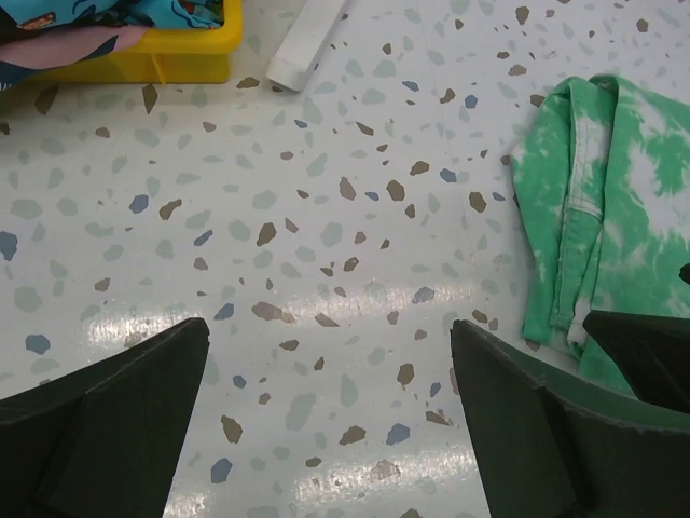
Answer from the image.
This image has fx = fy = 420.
Could you tell me how far apart the yellow bin at (162, 59) and pixel (540, 193) really are? Tell me briefly.
Best guess: 31.1 centimeters.
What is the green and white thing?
It's a folded piece of tie-dye style fabric, possibly a garment.
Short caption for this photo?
Gripper over a speckled surface with cloths
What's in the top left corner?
A yellow bin holding fabric
Which lies at the greater depth: pixel (484, 94) or pixel (303, 300)? Answer in a sentence.
Pixel (484, 94) sits farther back.
Tell me the distance from the camera to the yellow bin at (162, 59). Answer in a sentence.
The yellow bin at (162, 59) sits about 30.6 centimeters away.
